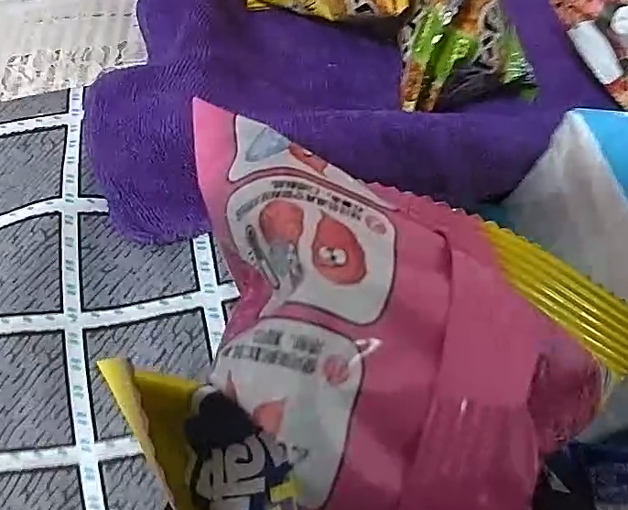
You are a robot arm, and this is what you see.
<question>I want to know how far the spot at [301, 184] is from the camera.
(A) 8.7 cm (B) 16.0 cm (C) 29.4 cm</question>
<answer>A</answer>
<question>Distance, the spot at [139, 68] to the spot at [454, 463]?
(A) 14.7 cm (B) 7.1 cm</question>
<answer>A</answer>
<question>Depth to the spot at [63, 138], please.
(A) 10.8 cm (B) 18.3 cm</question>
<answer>B</answer>
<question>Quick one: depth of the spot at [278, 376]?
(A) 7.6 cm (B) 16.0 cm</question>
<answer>A</answer>
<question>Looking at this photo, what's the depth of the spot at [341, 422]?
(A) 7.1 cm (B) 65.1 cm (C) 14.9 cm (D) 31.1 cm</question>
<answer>A</answer>
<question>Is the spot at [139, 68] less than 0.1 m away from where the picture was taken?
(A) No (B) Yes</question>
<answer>A</answer>
